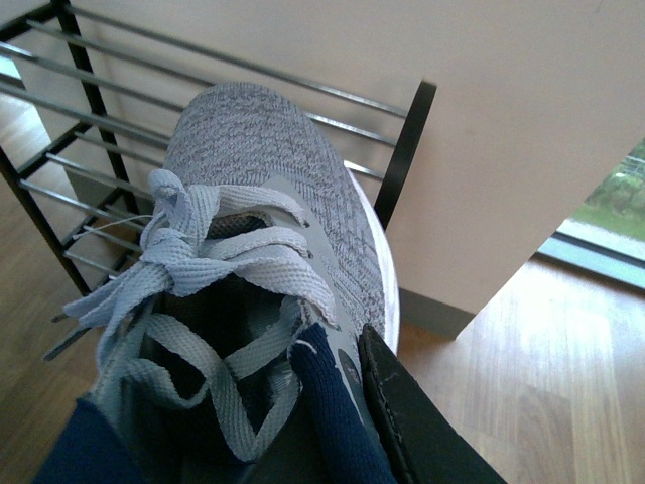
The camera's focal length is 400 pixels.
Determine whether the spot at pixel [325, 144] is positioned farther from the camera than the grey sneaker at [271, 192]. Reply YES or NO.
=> YES
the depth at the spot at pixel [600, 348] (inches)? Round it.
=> Somewhere near 36 inches.
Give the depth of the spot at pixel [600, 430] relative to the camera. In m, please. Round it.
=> 0.79 metres, roughly.
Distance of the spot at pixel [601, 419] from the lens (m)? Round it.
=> Looks like 0.80 metres.
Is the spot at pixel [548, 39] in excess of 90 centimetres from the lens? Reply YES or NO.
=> NO
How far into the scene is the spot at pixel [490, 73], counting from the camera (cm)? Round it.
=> The camera is 41 centimetres from the spot at pixel [490, 73].
